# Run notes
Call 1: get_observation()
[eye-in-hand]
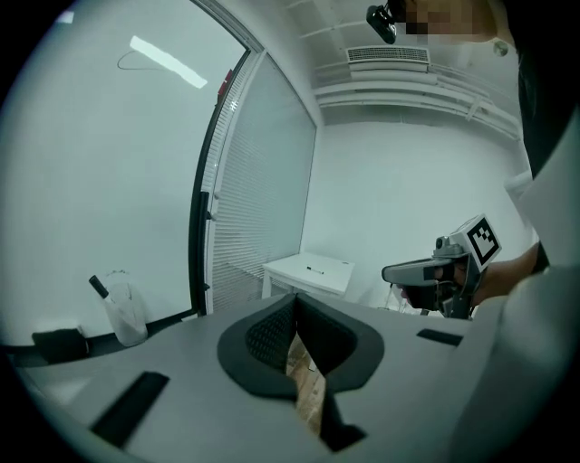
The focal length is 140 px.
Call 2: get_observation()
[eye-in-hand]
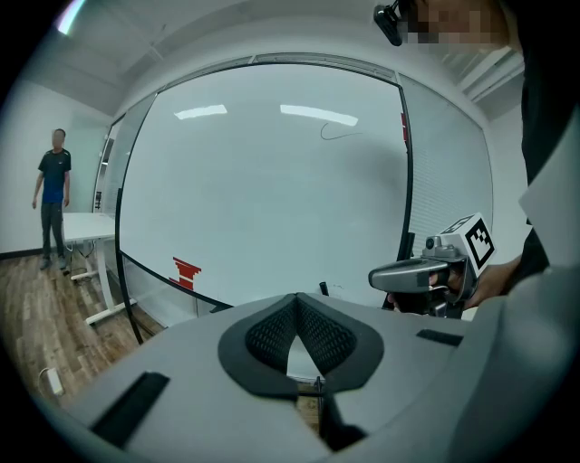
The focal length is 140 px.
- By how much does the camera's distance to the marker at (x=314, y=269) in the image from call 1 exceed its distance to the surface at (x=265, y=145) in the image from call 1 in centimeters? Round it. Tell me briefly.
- The marker at (x=314, y=269) in the image from call 1 sits 23 centimetres further back.
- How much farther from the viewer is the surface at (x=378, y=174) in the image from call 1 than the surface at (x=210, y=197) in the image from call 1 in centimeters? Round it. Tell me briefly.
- The surface at (x=378, y=174) in the image from call 1 is farther by 84 centimetres.
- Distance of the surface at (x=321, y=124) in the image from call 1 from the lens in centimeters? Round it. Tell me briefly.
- It's 167 centimetres away.
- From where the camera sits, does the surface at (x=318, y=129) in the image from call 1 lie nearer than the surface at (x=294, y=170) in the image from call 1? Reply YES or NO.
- NO
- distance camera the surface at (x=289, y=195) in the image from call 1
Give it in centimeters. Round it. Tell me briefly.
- Its depth is about 125 centimetres.
